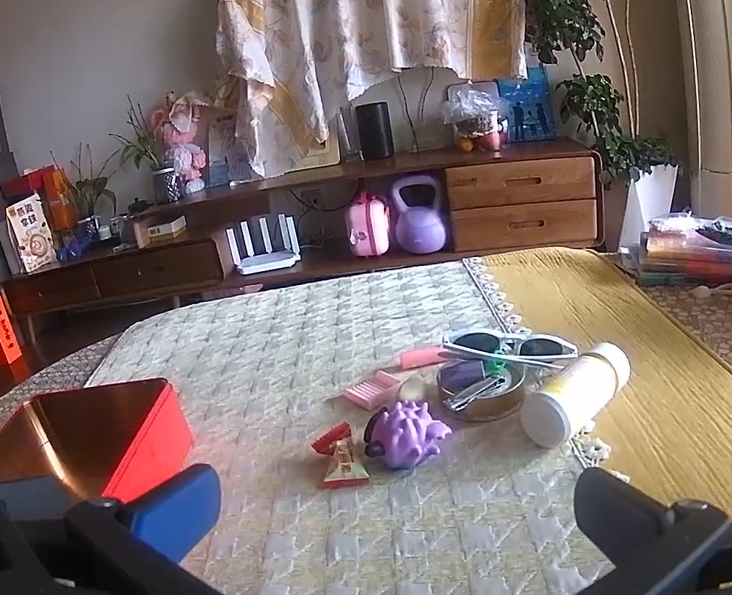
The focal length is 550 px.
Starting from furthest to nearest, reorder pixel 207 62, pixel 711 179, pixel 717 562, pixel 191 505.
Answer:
1. pixel 207 62
2. pixel 711 179
3. pixel 191 505
4. pixel 717 562

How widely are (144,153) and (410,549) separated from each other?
6.699 feet

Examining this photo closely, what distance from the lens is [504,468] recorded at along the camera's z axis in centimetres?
36.9

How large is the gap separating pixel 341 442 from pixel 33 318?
2426mm

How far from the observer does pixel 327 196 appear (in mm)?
2154

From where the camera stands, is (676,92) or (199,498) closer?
(199,498)

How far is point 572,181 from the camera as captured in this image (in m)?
1.677

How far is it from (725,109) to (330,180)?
1362 millimetres

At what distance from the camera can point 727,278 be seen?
0.575m

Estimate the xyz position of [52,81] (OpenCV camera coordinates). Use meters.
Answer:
(-1.438, -1.007, 2.071)

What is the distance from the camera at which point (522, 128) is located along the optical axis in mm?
1927

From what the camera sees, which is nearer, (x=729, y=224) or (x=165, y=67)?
(x=729, y=224)

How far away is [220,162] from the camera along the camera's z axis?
2.108 metres

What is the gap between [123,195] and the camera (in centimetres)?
222.8

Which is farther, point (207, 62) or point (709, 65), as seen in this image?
point (207, 62)

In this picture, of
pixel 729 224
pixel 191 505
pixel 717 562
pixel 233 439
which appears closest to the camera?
pixel 717 562

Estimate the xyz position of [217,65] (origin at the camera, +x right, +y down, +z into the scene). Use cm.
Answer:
(-58.7, -91.5, 196.1)

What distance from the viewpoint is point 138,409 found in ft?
1.556

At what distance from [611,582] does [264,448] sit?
1.358 feet

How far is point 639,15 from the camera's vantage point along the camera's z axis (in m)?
1.562

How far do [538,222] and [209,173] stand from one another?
50.66 inches

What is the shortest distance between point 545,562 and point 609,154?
1620mm

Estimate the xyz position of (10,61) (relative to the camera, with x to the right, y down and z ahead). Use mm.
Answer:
(-1713, -1164, 2045)
